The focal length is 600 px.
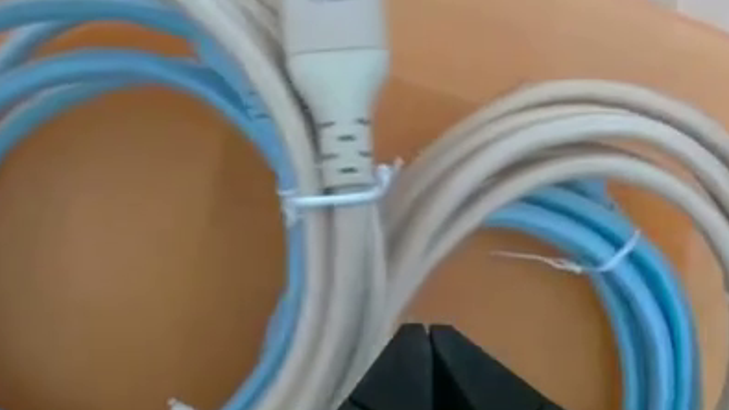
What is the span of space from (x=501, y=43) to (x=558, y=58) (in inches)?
0.82

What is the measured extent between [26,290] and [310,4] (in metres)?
0.114

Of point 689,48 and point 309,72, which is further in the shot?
point 689,48

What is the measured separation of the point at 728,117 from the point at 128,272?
8.18 inches

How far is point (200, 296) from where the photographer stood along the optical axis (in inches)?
6.74

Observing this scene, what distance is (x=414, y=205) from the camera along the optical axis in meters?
0.134

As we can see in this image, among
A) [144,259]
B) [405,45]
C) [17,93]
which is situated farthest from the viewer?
[405,45]

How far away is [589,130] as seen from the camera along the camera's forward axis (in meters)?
0.138

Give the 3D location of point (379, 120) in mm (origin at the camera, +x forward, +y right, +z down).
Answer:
(190, 5, -26)

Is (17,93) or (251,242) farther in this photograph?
(251,242)

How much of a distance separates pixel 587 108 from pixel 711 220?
0.042 metres

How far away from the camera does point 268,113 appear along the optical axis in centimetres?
11.3

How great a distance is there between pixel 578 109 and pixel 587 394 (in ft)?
0.312

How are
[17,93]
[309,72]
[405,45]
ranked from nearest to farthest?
1. [309,72]
2. [17,93]
3. [405,45]

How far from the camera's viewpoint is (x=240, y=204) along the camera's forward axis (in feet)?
0.579

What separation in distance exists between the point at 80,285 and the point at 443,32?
0.134 metres

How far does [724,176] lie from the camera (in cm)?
14.3

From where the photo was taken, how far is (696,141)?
0.474 feet

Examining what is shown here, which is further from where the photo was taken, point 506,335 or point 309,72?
point 506,335

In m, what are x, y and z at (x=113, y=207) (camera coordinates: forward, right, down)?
(0.168, -0.071, 0.001)

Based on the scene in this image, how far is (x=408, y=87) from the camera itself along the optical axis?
19.3 centimetres

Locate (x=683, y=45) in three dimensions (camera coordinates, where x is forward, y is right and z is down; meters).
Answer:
(0.213, 0.113, -0.056)

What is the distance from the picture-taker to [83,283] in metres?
0.164
